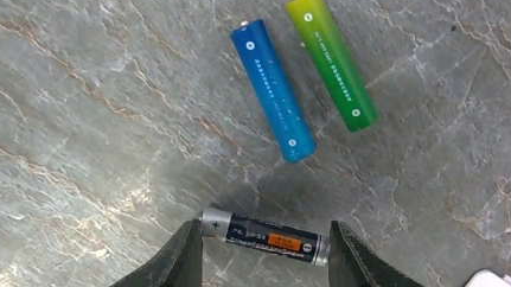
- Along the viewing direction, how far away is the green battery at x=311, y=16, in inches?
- 5.0 inches
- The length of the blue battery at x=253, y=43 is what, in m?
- 0.042 metres
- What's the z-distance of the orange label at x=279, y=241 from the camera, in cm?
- 15.0 centimetres
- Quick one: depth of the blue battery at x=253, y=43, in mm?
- 128 millimetres
